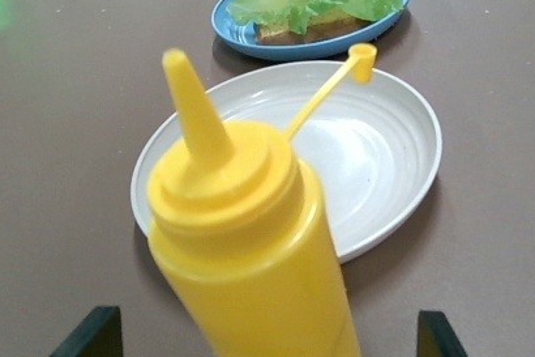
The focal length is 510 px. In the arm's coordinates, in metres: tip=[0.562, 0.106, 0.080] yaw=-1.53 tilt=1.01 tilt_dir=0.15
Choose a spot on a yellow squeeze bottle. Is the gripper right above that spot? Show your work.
Yellow squeeze bottle: pixel (242, 245)
Where the gripper would land: (274, 321)
Error right in the picture: about 0.006 m, ignoring height (the point only appears left of the landing spot because of the viewpoint)
Error up in the picture: about -0.016 m, ignoring height (the point only appears above the landing spot because of the viewpoint)
Picture right, in the arm's axes = (cos(yaw), sin(yaw)) = (cos(-1.53), sin(-1.53)) = (0.041, -0.999)
Picture up, in the arm's axes = (-sin(yaw), cos(yaw)) = (0.999, 0.041)
Move = error right * picture right + error up * picture up = 0.006 * (0.041, -0.999) + (-0.016) * (0.999, 0.041) = (-0.016, -0.007) m
New position = tip + move = (0.562, 0.106) + (-0.016, -0.007) = (0.546, 0.099) m
Distance to move = sqrt((-0.016)^2 + (-0.007)^2) = 0.017 m
Lined up (within 0.02 m)? 0.017 < 0.02, so yes
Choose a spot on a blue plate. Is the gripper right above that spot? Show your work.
Blue plate: pixel (239, 37)
Where the gripper would land: (274, 321)
Error right in the picture: about -0.060 m
Error up in the picture: about 0.339 m
Picture right, in the arm's axes = (cos(yaw), sin(yaw)) = (cos(-1.53), sin(-1.53)) = (0.041, -0.999)
Picture up, in the arm's axes = (-sin(yaw), cos(yaw)) = (0.999, 0.041)
Move = error right * picture right + error up * picture up = -0.060 * (0.041, -0.999) + 0.339 * (0.999, 0.041) = (0.336, 0.074) m
New position = tip + move = (0.562, 0.106) + (0.336, 0.074) = (0.898, 0.180) m
Distance to move = sqrt(0.336^2 + 0.074^2) = 0.344 m
Lined up (within 0.02 m)? 0.344 >= 0.02, so no
